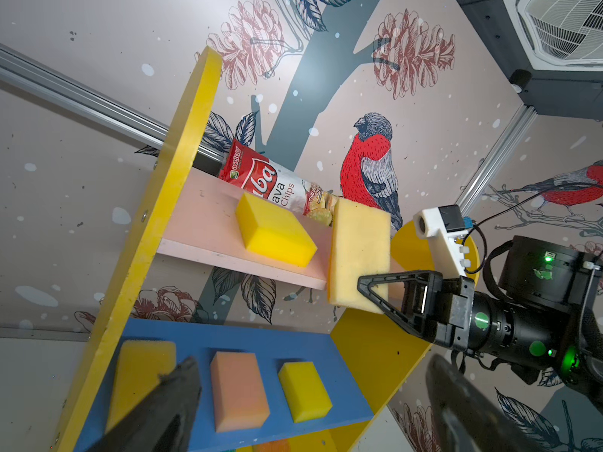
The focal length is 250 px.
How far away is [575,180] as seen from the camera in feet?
1.988

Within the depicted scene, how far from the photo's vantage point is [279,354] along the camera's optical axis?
53.7 centimetres

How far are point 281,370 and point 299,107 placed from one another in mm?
489

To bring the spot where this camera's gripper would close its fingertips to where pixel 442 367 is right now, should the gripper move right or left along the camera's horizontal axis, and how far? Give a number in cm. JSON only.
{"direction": "right", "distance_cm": 4.4}

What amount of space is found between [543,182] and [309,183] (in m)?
0.666

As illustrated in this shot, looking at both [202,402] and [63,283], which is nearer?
[202,402]

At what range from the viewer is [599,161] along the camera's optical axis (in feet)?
1.896

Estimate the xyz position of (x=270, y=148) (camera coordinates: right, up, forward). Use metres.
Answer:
(-0.064, 0.156, 0.544)

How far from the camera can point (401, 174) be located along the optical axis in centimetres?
70.2

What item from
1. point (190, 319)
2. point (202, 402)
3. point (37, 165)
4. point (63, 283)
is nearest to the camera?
point (202, 402)

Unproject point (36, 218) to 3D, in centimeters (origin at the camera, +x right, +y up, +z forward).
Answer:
(-44.3, 1.3, 44.5)

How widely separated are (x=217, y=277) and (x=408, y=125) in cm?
60.3

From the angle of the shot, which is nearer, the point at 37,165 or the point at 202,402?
the point at 202,402

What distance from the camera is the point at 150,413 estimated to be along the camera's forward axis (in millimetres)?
70

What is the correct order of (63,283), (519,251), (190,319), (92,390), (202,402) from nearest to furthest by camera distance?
1. (92,390)
2. (519,251)
3. (202,402)
4. (63,283)
5. (190,319)

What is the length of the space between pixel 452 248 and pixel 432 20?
1.775 feet

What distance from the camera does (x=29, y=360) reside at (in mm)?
451

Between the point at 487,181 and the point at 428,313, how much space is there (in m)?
0.731

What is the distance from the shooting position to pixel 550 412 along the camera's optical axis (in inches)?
21.70

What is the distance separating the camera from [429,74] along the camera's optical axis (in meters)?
0.601

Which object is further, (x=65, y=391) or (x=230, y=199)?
(x=65, y=391)

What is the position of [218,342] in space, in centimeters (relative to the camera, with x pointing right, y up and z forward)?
(-15.2, -20.3, 48.5)

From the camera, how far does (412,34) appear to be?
0.547 m

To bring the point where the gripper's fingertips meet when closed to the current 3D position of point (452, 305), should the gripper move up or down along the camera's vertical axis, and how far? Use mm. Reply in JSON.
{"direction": "down", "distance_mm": 22}

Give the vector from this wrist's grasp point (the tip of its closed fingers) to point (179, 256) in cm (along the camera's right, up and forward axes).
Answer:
(-9.7, 2.7, 10.6)

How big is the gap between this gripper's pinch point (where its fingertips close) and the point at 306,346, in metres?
0.545

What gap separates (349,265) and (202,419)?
0.294 meters
